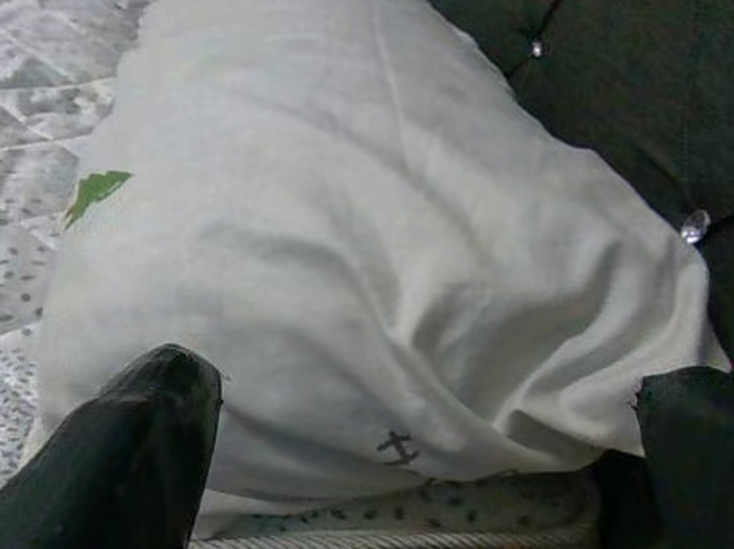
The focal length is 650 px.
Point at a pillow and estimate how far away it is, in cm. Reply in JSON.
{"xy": [377, 251], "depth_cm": 28.9}
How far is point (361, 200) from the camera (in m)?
0.302
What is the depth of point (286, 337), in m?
0.281
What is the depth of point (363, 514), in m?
0.357
